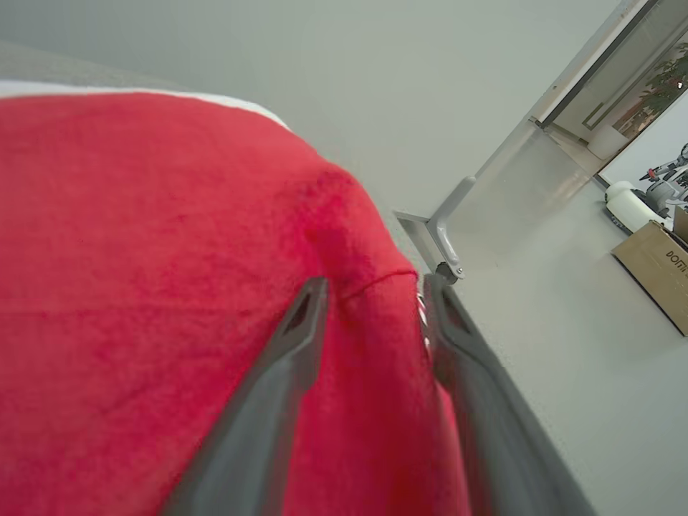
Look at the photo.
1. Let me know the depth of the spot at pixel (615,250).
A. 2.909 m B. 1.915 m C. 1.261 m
B.
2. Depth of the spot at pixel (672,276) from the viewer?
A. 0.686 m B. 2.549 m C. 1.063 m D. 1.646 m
D.
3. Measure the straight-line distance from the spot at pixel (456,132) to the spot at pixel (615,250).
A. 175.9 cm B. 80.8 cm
A.
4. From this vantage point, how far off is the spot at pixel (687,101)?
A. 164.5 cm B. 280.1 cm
B.
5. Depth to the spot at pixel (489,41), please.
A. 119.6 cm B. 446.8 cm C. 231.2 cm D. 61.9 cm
D.
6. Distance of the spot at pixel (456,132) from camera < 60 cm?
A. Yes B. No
B.
